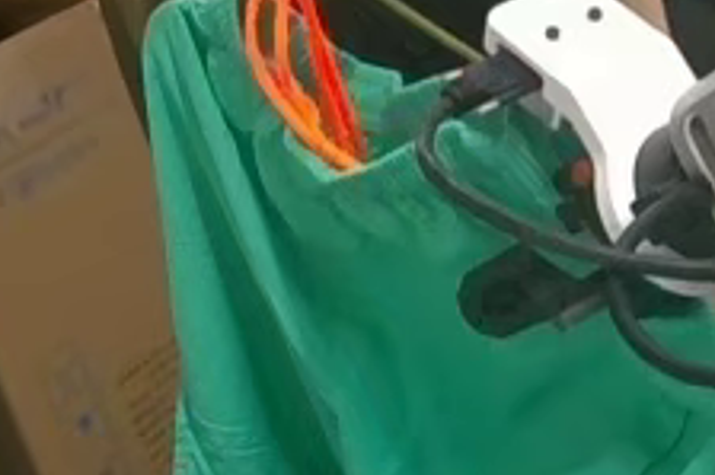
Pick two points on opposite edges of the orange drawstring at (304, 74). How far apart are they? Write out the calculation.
Actual size ≈ 3.2 cm
Edges: (263, 92), (337, 62)
Size in pixels = √((337 − 263)² + (92 − 62)²) = 80 px
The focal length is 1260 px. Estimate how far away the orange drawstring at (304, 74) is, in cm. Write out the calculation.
Depth = focal length × actual size / size in pixels = 1260 × 3.2 / 80 = 50.4 cm
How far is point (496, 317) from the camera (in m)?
0.402
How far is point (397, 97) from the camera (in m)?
0.482
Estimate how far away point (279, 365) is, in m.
0.529
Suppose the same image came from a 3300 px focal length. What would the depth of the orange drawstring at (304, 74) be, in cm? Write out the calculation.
Depth = focal length × actual size / size in pixels = 3300 × 3.2 / 80 = 132.0 cm
